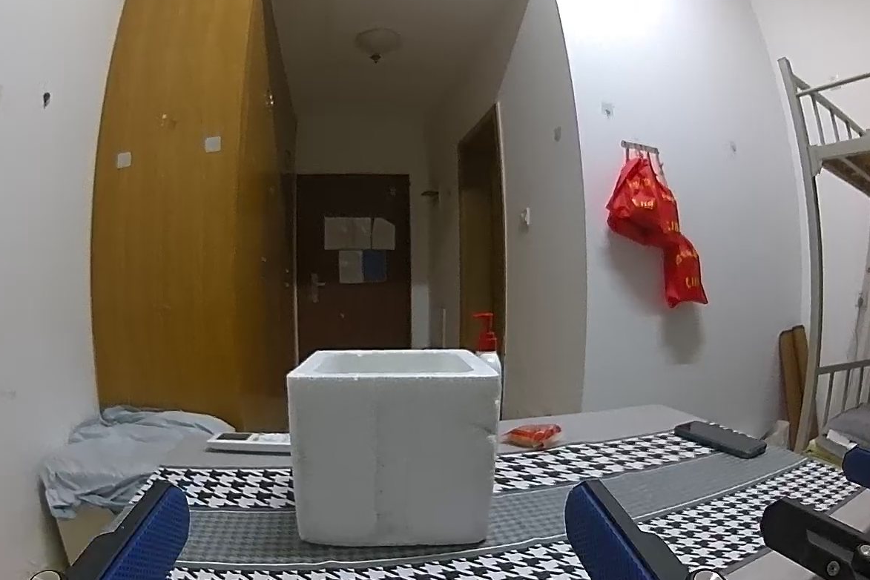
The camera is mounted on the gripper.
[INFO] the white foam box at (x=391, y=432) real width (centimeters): 17.4
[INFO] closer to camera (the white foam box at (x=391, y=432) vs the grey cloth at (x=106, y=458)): white foam box
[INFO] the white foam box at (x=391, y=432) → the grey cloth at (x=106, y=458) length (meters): 1.177
